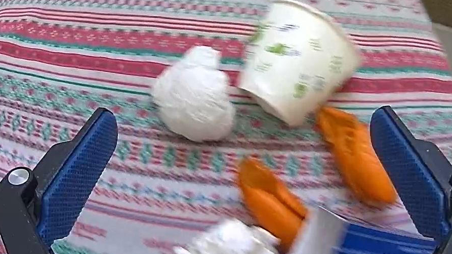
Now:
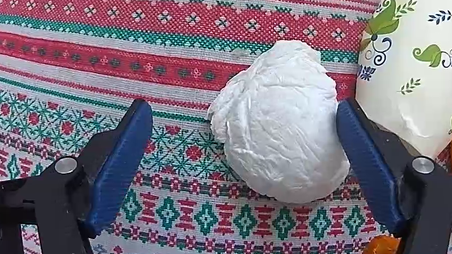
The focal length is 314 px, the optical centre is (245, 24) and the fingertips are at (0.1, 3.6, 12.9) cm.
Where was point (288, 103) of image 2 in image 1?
[195, 85]
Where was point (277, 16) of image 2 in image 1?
[196, 39]
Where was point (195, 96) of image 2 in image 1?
[146, 81]
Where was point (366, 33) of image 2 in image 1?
[247, 45]
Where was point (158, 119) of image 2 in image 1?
[123, 94]
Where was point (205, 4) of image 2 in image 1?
[155, 33]
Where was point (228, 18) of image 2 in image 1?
[168, 41]
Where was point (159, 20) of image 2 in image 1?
[129, 42]
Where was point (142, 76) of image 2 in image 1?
[117, 71]
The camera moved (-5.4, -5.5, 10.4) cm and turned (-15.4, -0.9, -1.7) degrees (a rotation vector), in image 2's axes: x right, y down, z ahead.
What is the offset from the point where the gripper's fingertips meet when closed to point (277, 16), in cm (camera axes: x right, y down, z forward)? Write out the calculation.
Match in image 1: (196, 39)
Lens distortion: small
With the camera's turn undone = (196, 39) rotated by (15.4, 0.9, 1.7) degrees = (201, -48)
Parallax in x = 201 − 277 = -76 px
Pixels from centre = 201 − 245 = -44 px
Depth = (focal length × move right − pixels from centre × move ahead) ÷ parallax = (314 × (-5.4) − (-44) × 10.4) ÷ (-76) = (-1695.6 − (-457.6)) ÷ (-76) = -1238 ÷ (-76) = 16.3 cm
Right of the camera = (x − centre x) × depth ÷ focal length = (277 − 245) × 16.3 ÷ 314 = 1.7 cm
Down from the camera = (y − centre y) × depth ÷ focal length = (16 − 24) × 16.3 ÷ 314 = -0.4 cm
From the fingertips = (right, down, depth) − fingertips = (1.7, -0.4, 16.3) − (0.1, 3.6, 12.9) = (1.6, -4.0, 3.4) cm
Would the fingertips close on that exact spot? no
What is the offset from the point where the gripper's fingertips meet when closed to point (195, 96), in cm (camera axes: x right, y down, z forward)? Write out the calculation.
Match in image 1: (146, 81)
Lens distortion: small
With the camera's turn undone = (146, 81) rotated by (15.4, 0.9, 1.7) degrees = (152, -7)
Parallax in y = -7 − 96 = -103 px
Pixels from centre = -7 − 24 = -31 px
Depth = (focal length × move down − pixels from centre × move ahead) ÷ parallax = (314 × (-5.5) − (-31) × 10.4) ÷ (-103) = (-1727 − (-322.4)) ÷ (-103) = -1404.6 ÷ (-103) = 13.6 cm
Right of the camera = (x − centre x) × depth ÷ focal length = (195 − 245) × 13.6 ÷ 314 = -2.2 cm
Down from the camera = (y − centre y) × depth ÷ focal length = (96 − 24) × 13.6 ÷ 314 = 3.1 cm
From the fingertips = (right, down, depth) − fingertips = (-2.2, 3.1, 13.6) − (0.1, 3.6, 12.9) = (-2.3, -0.5, 0.7) cm
Would the fingertips close on that exact spot? maybe
